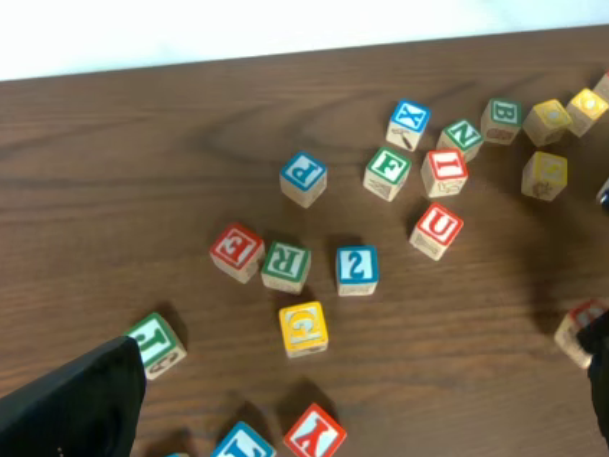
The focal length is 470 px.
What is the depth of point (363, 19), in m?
0.479
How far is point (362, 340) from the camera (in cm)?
35.9
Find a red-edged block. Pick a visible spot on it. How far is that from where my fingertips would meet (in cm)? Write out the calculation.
Where the fingertips would meet: pixel (358, 365), depth ≈ 9.5 cm
Red-edged block: pixel (236, 251), depth ≈ 35.0 cm
Forward = object depth - fingertip depth = 35.0 - 9.5 = 25.5 cm
Right of the fingertips ≈ -9.4 cm
Down from the fingertips ≈ 0.5 cm
Straight-line distance = √(forward² + right² + down²) = √(25.5² + (-9.4)² + 0.5²) = 27.2 cm
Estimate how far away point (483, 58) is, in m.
0.516
